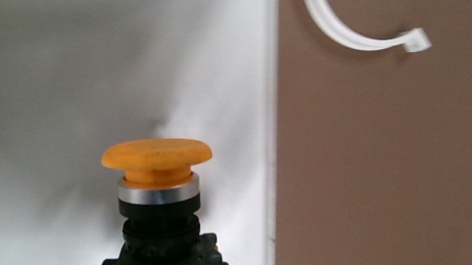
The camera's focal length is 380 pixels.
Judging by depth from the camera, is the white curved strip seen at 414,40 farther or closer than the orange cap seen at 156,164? Farther.
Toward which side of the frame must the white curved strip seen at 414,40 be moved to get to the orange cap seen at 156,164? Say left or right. Left.
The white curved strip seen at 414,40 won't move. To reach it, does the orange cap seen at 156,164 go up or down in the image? Up.
